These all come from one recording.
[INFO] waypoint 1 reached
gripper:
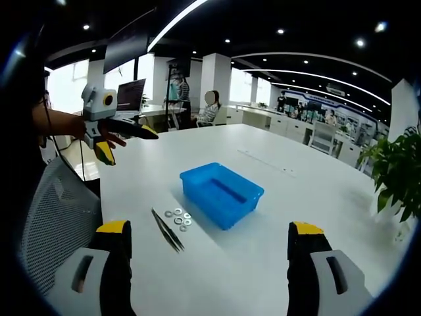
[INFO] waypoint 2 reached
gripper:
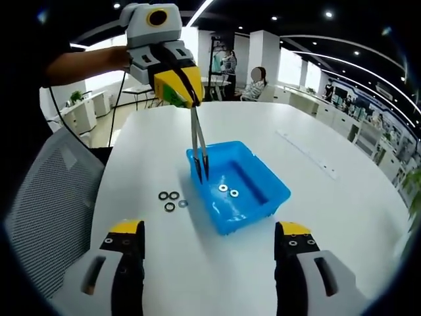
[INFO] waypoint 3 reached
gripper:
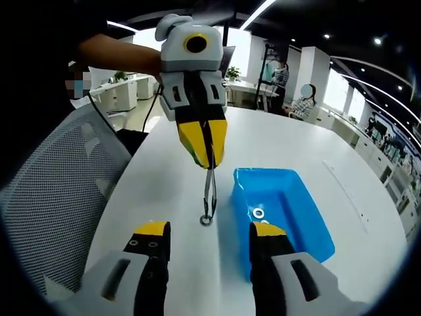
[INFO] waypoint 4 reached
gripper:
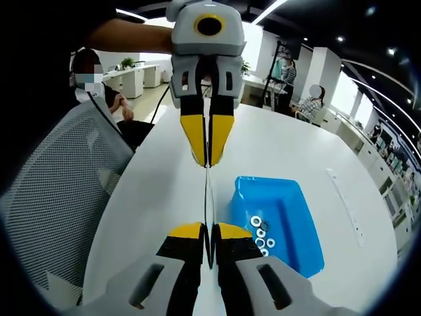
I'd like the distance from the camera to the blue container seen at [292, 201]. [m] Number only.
0.213
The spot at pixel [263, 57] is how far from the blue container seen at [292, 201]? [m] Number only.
4.430
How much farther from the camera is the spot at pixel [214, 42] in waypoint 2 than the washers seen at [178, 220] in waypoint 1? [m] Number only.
1.167
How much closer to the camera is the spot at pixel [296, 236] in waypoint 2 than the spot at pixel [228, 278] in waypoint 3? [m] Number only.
0.022
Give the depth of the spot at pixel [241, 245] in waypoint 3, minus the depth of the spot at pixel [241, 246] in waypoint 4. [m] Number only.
0.089
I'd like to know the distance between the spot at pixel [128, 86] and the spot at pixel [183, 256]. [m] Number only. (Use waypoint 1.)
1.064
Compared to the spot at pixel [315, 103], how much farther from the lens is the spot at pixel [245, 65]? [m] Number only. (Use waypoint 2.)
1.102
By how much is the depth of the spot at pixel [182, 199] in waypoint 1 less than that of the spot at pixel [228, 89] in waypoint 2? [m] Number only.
1.935
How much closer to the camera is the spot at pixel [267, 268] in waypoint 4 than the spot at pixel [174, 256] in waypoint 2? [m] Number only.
0.104
